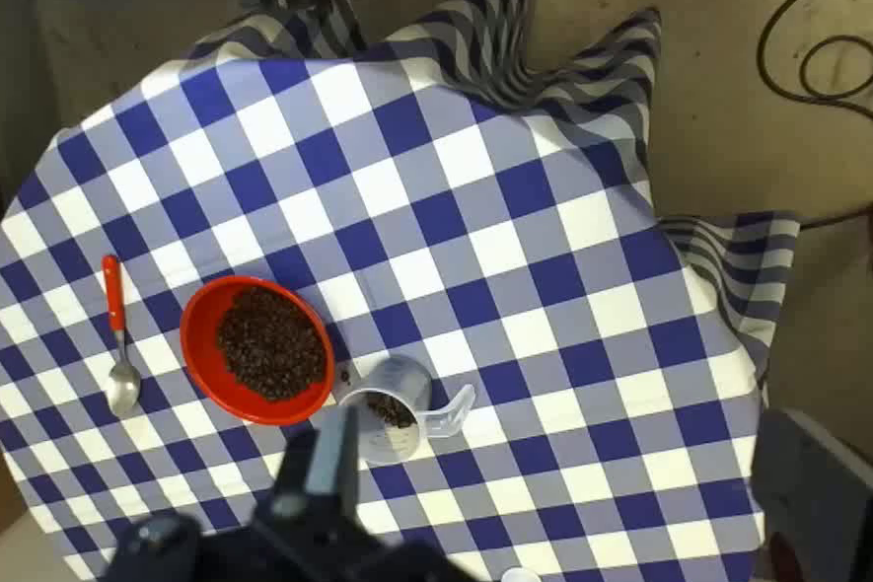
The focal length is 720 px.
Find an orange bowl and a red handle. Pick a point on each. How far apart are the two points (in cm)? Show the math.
Orange bowl: pixel (207, 307), depth ~ 71.1 cm
Red handle: pixel (111, 267), depth ~ 75.7 cm
Difference across the image ~ 12.1 cm
Depth difference = 75.7 - 71.1 = 4.6 cm
Straight-line distance = sqrt(difference across the image**2 + depth difference**2) = sqrt(12.1**2 + 4.6**2) = 12.9 cm
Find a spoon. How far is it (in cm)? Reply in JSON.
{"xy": [124, 378], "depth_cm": 81.8}
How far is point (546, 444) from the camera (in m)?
0.718
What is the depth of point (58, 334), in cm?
82.7
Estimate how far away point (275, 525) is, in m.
0.112
